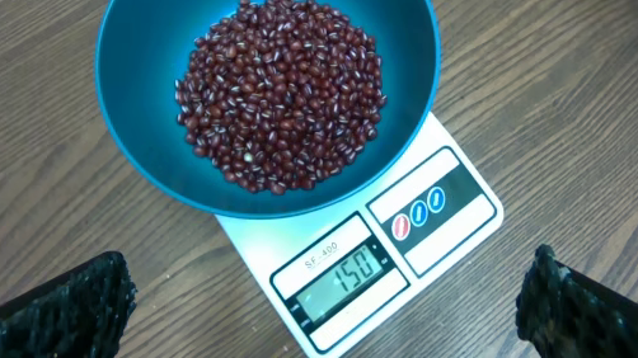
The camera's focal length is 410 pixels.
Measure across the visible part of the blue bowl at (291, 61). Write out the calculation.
Physical size: about 16.6 cm
Edge pixels: (95, 61), (440, 61)
Apparent size = 440 - 95 = 345 px
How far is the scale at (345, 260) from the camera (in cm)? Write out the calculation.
Physical size: about 15.4 cm
Edge pixels: (265, 295), (468, 160)
Apparent size = sqrt((468 - 265)^2 + (295 - 160)^2) = 244 px
Depth = focal length * physical size / apparent size = 410 * 15.4 / 244 = 25.9 cm
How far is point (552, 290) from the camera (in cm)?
8.5
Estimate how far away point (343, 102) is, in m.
0.244
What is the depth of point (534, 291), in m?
0.093
